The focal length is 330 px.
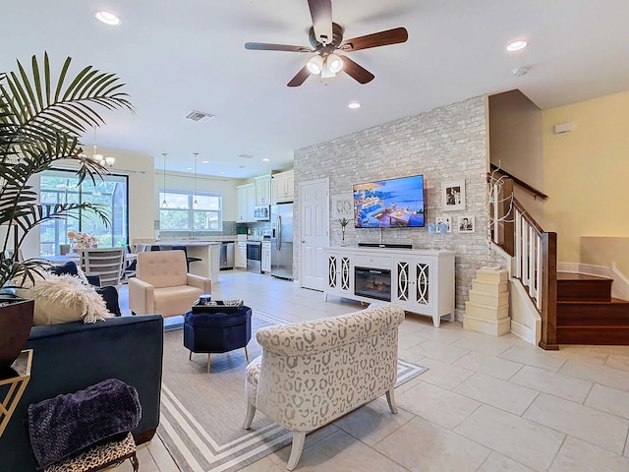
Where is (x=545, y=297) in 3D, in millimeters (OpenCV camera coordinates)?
(2323, 617, 3295)

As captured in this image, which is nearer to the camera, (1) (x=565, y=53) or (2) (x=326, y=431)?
(2) (x=326, y=431)

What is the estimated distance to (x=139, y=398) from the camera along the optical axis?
1777 millimetres

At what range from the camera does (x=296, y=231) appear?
274 inches

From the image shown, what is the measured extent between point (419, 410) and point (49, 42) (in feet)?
13.9

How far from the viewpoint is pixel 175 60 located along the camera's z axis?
320cm

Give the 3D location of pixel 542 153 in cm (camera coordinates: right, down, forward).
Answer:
(334, -120, 481)

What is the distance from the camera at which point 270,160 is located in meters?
7.79

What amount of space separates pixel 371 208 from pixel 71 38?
13.3 ft

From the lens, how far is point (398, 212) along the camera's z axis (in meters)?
4.86

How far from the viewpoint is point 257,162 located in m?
7.98

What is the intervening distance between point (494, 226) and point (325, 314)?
96.9 inches

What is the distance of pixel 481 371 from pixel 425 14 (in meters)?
2.91

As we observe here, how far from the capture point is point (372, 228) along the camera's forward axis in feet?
17.5

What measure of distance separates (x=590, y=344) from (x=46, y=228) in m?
8.85

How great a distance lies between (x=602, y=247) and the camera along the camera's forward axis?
423 cm

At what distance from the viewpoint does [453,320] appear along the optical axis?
170 inches

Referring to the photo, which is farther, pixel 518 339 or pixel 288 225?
pixel 288 225

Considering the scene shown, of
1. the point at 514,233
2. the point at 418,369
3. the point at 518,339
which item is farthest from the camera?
the point at 514,233

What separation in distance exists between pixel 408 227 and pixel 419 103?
1.70 meters

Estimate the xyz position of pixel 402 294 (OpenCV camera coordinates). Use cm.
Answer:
(118, 78, 439)

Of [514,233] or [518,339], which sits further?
[514,233]

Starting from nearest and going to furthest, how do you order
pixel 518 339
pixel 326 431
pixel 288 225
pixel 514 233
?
pixel 326 431, pixel 518 339, pixel 514 233, pixel 288 225
